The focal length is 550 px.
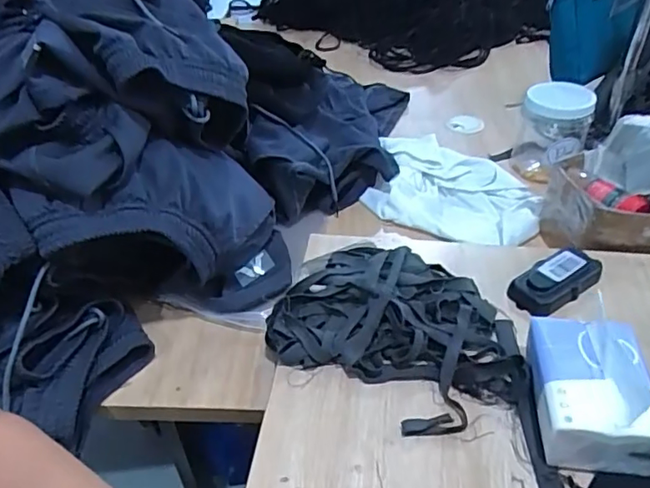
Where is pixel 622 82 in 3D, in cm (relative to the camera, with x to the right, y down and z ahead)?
(46.8, -25.5, 90.2)

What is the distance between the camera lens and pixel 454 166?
0.828 m

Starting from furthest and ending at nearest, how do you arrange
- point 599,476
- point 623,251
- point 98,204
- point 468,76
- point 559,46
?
point 468,76
point 559,46
point 623,251
point 98,204
point 599,476

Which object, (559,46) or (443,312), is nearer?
(443,312)

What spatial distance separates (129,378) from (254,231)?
0.219 meters

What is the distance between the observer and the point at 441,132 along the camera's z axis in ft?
3.265

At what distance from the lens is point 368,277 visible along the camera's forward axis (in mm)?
559

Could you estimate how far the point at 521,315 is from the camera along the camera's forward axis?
1.982 ft

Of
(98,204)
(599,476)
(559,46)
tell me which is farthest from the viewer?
(559,46)

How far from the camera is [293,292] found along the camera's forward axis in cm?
59.4

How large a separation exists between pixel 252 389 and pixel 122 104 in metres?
0.326

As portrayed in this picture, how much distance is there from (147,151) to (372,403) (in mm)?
344

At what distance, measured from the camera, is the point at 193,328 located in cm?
64.0

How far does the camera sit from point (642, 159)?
697 mm

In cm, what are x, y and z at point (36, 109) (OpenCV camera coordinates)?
(-27.2, -12.7, 50.1)

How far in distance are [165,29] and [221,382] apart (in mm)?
385

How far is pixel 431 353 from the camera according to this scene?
53.7 cm

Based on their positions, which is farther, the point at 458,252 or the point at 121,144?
the point at 458,252

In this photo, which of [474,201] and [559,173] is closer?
[559,173]

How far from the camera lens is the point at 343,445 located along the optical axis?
48.2 centimetres

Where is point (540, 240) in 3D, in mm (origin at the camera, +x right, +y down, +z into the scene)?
(284, -5, 749)

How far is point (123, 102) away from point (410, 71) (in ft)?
2.528

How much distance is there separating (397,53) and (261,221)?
74.5 centimetres
